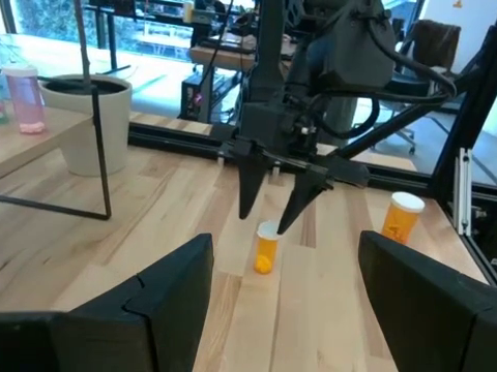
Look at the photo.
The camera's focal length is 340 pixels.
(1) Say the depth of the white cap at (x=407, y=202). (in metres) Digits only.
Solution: 0.473
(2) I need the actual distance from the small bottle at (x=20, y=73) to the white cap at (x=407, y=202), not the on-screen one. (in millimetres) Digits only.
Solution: 476
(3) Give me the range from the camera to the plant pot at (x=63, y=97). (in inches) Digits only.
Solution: 18.2
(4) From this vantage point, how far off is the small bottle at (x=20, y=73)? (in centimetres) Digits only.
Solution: 29.7
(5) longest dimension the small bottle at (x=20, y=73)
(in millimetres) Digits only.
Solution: 62
